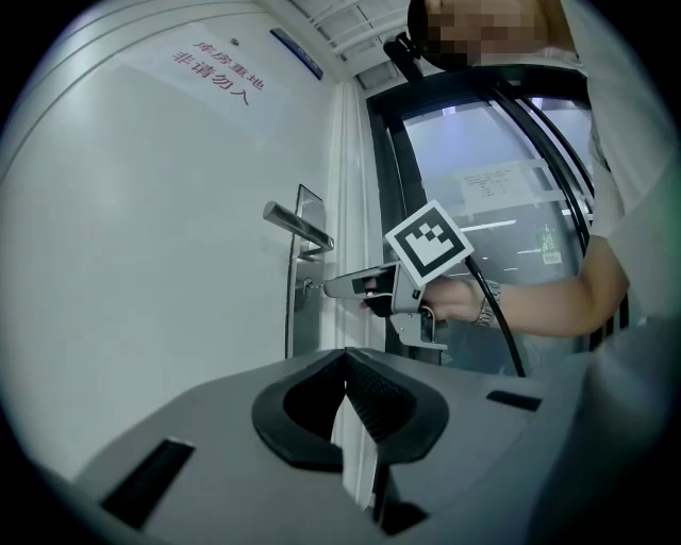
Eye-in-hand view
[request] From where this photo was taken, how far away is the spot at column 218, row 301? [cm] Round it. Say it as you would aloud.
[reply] Sixteen centimetres
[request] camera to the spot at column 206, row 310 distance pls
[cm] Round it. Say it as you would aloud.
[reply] Fifteen centimetres
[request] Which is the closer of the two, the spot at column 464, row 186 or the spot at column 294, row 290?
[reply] The spot at column 294, row 290
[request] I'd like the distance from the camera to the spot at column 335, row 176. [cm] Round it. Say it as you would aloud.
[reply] Thirty-eight centimetres
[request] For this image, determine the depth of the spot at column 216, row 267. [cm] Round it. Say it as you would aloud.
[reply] Seventeen centimetres
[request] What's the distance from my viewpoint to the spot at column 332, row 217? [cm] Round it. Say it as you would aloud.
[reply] Thirty-five centimetres
